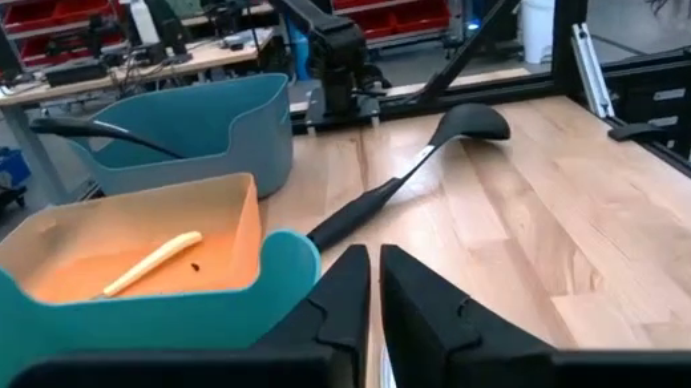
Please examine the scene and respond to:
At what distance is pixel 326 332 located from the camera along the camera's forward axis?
6.3 cm

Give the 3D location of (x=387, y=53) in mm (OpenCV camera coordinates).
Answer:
(442, -1495, 4593)

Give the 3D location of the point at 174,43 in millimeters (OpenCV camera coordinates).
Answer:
(-967, -853, 2397)

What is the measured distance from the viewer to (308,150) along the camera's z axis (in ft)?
2.273

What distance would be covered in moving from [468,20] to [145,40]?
2813 mm

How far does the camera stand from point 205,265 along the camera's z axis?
454mm

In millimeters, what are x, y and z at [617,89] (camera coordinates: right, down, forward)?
(450, -173, 716)

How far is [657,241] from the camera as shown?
15.12 inches

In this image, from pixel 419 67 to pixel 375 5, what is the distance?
1067 millimetres

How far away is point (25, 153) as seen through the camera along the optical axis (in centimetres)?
275.3

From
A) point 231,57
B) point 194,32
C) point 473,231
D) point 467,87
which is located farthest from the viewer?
point 194,32

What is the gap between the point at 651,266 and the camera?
0.358 metres

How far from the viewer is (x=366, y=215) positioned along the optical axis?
1.558 ft

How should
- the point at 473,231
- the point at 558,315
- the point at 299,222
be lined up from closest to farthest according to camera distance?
the point at 558,315
the point at 473,231
the point at 299,222

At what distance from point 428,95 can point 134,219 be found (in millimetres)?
502

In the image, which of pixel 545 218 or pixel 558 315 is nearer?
pixel 558 315

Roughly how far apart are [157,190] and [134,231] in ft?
0.204

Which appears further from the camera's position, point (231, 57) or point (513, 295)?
point (231, 57)

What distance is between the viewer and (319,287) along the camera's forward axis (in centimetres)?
7.9

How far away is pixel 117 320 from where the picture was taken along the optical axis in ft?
0.996

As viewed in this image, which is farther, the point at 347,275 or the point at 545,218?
the point at 545,218

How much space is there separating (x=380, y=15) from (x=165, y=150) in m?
4.402

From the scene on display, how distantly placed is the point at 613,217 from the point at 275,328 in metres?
0.450
